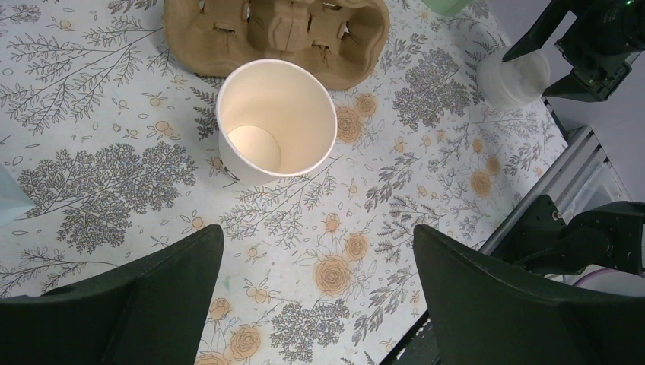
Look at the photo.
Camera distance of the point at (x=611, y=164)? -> 24.1 inches.
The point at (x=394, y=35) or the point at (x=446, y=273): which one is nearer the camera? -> The point at (x=446, y=273).
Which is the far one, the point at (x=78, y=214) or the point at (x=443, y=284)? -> The point at (x=78, y=214).
